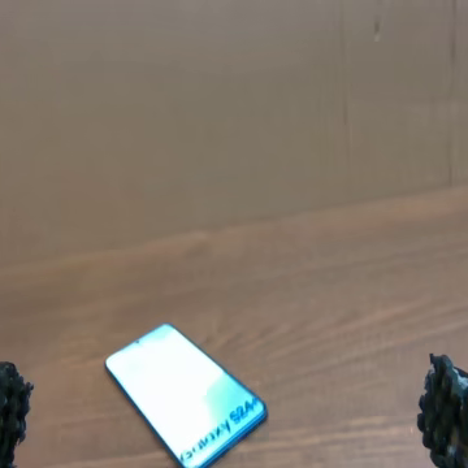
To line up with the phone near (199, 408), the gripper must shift left.
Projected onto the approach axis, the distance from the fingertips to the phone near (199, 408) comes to 6.5 in.
